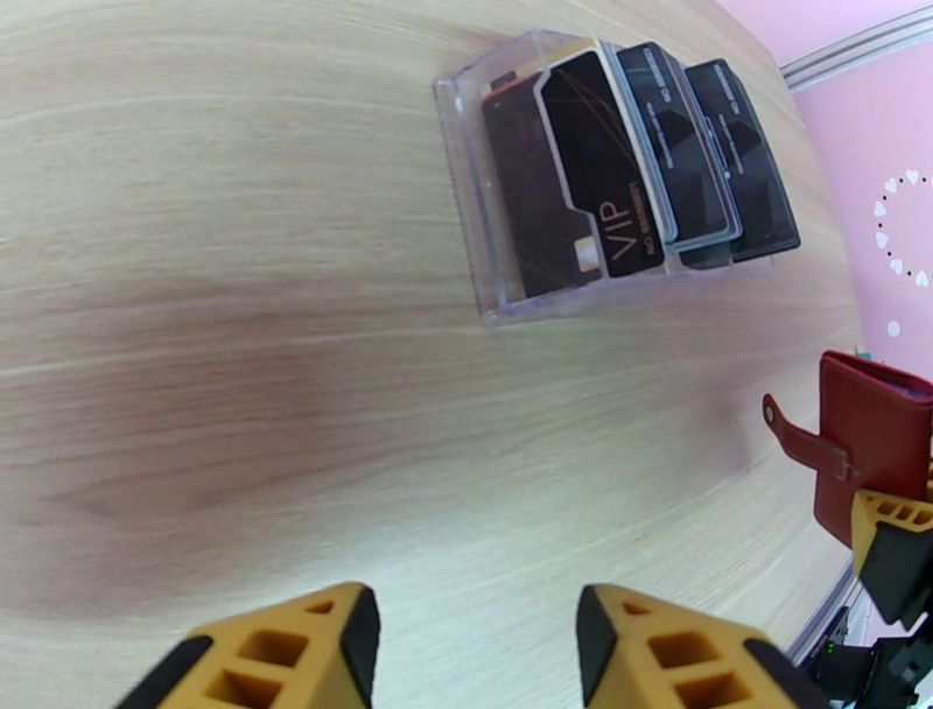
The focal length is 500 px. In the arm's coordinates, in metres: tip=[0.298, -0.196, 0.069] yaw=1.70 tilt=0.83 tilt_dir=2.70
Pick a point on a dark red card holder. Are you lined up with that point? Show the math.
Dark red card holder: at (869, 444)
Spot straight below the gripper: (372, 553)
Offset right in the picture ≈ 0.194 m
Offset up in the picture ≈ 0.026 m
Picture right, in the arm's axes = (cos(yaw), sin(yaw)) = (cos(1.70), sin(1.70)) = (-0.129, 0.992)
Picture up, in the arm's axes = (-sin(yaw), cos(yaw)) = (-0.992, -0.129)
Move = offset right · picture right + offset up · picture up = 0.194 · (-0.129, 0.992) + 0.026 · (-0.992, -0.129) = (-0.051, 0.189) m
Target = tip + move = (0.298, -0.196) + (-0.051, 0.189) = (0.247, -0.007) m
Length of the move = √((-0.051)² + 0.189²) = 0.196 m
Lined up (within 0.02 m)? 0.196 ≥ 0.02, so no
